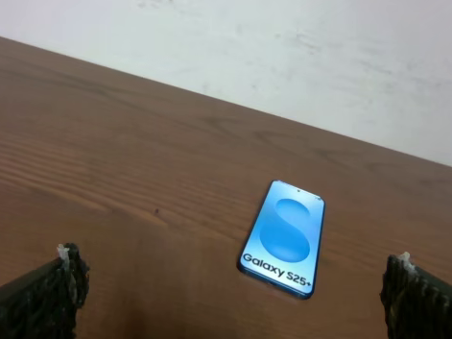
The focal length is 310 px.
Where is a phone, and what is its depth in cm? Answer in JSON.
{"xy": [278, 257], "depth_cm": 30.6}
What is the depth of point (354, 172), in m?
0.512
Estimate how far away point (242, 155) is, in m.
0.462
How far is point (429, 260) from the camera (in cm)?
38.0
